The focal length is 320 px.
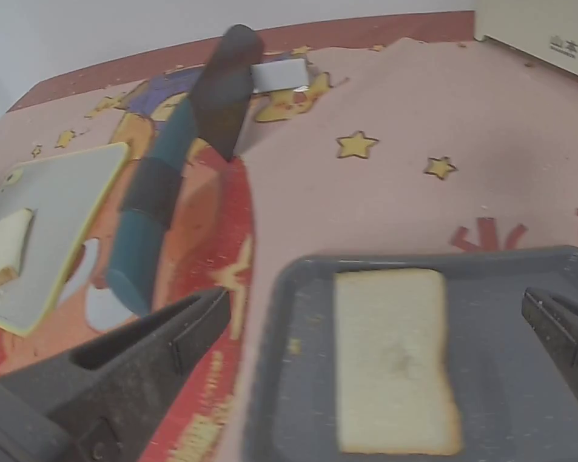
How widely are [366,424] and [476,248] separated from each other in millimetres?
99

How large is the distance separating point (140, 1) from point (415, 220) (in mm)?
546

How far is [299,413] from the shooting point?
0.133m

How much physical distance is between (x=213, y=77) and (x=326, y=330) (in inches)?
7.48

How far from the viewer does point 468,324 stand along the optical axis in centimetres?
12.8

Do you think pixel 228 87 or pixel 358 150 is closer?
pixel 358 150

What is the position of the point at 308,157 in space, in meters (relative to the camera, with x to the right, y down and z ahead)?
(0.013, -0.051, 0.222)

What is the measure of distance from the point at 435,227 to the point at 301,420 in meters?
0.116

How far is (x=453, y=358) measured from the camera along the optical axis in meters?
0.124

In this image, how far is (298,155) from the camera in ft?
0.743

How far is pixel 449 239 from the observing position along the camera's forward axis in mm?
156

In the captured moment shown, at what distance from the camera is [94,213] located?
0.264 metres

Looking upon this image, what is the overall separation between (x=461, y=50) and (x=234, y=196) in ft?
0.831

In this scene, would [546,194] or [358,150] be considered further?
[358,150]

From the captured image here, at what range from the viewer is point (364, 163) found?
0.205 m

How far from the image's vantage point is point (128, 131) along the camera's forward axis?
335mm

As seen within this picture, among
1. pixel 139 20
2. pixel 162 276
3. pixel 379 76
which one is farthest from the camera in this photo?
pixel 139 20

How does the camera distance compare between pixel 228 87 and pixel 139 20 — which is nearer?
pixel 228 87

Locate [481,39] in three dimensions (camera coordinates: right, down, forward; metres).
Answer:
(0.193, -0.191, 0.241)

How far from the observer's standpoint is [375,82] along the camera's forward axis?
251 mm

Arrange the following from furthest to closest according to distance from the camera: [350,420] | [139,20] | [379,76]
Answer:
[139,20], [379,76], [350,420]

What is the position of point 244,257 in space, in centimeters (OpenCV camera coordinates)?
(-2.6, 1.6, 19.6)

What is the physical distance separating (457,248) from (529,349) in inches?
2.44
